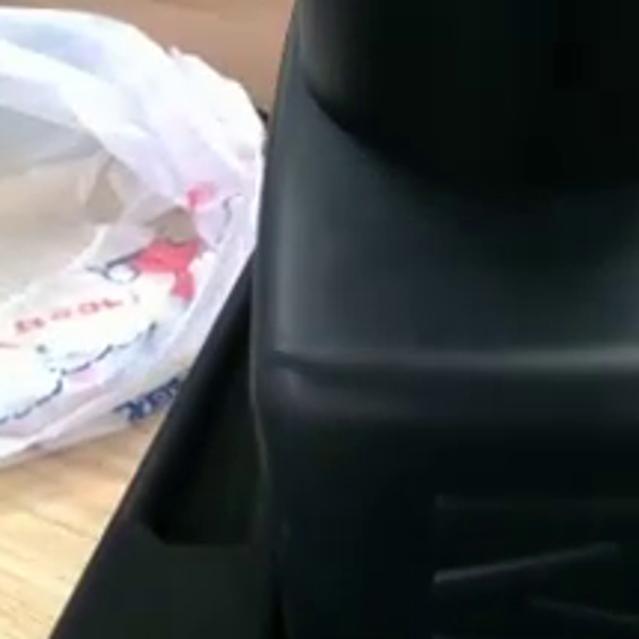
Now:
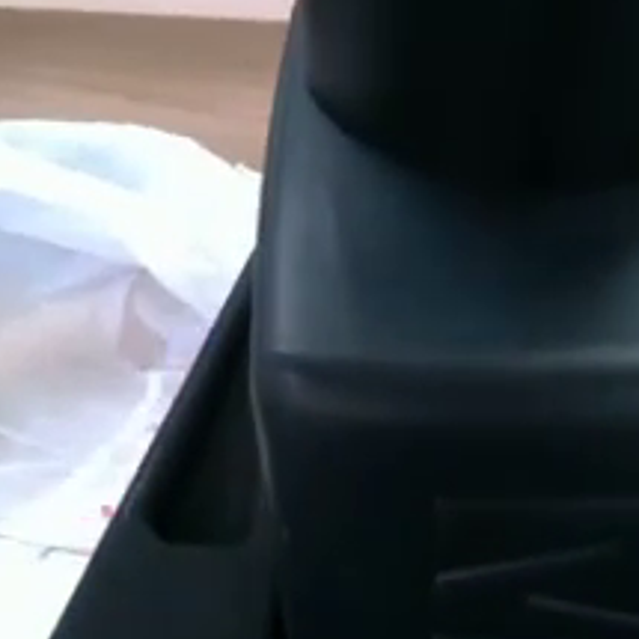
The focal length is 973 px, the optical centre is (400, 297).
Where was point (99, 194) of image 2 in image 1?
[52, 70]
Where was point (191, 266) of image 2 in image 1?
[141, 138]
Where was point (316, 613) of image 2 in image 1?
on the gripper
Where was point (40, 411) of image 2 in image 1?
[9, 252]
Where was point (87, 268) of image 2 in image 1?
[68, 140]
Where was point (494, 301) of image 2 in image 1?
on the gripper
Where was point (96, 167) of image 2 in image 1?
[51, 47]
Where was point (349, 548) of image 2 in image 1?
on the gripper
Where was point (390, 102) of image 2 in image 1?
on the gripper
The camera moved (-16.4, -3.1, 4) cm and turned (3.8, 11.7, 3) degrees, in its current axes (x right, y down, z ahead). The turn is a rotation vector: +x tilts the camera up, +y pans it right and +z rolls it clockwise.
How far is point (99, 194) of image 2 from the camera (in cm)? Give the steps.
Same point in image 1: (52, 70)
Lens distortion: small
Corrected for the turn = (52, 70) rotated by (-3.8, -11.7, -3) degrees = (-198, 143)
Disparity in x = -198 − 99 = -297 px
Pixels from centre = -198 − 400 = -598 px
Depth = (focal length × move right − pixels from centre × move ahead) / disparity = (973 × (-16.4) − (-598) × 4) / (-297) = (-15957.2 − (-2392)) / (-297) = -13565.2 / (-297) = 45.7 cm
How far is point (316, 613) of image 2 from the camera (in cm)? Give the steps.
Same point in image 1: it moves with the camera, so can't triangulate
Estimated depth ≈ 6.4 cm
